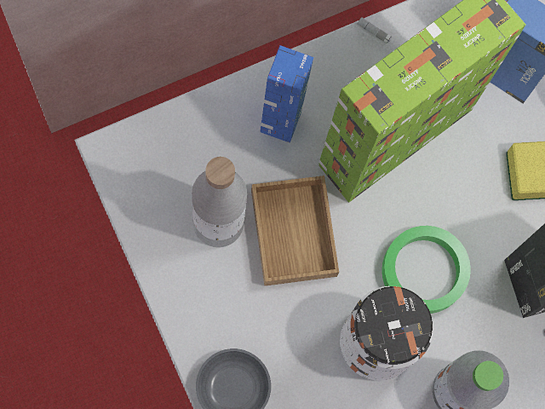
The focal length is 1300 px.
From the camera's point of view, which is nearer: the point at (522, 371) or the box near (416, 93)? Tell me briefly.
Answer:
The box near (416, 93), it seems.
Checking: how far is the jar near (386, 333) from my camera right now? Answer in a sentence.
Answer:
Its depth is about 4.5 ft.
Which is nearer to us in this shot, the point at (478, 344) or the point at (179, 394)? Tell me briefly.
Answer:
The point at (478, 344), by the look of it.
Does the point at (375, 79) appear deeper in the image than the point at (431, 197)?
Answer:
No
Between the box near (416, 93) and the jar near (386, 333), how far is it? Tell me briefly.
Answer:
Around 0.9 ft.
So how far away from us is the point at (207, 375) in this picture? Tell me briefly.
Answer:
Somewhere near 4.9 ft.
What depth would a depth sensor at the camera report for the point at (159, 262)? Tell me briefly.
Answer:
Looks like 5.0 ft.
